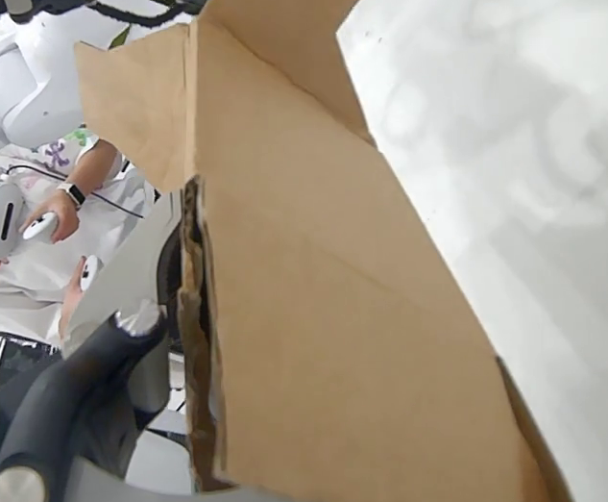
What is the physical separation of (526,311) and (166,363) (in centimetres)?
20.5

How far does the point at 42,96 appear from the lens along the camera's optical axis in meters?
0.379

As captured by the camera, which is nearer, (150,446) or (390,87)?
(390,87)

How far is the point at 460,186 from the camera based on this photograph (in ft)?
0.928

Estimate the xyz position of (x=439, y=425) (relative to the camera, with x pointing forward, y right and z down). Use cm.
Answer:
(8.3, 2.1, 2.8)

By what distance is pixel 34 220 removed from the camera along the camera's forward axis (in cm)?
81.1

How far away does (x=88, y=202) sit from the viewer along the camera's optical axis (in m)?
0.862

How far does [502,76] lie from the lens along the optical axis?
26.4 centimetres

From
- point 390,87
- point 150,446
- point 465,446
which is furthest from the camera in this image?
point 150,446

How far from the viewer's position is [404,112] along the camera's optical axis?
32.8cm

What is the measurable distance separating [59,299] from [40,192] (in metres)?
0.233

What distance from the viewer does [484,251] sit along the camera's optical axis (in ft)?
0.874

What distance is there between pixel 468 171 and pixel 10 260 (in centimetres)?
87.3

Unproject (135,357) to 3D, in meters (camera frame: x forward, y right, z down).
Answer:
(0.077, -0.029, 0.018)

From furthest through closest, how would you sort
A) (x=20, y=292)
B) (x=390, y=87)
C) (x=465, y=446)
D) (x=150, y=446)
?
(x=20, y=292) > (x=150, y=446) > (x=390, y=87) > (x=465, y=446)

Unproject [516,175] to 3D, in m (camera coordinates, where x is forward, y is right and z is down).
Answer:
(0.254, 0.108, -0.039)

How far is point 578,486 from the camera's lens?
0.701 ft

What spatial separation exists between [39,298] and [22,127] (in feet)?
2.035

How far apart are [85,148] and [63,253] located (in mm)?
223

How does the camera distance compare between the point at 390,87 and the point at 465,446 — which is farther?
the point at 390,87

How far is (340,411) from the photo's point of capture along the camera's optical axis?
72mm

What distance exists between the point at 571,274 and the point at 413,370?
0.564ft
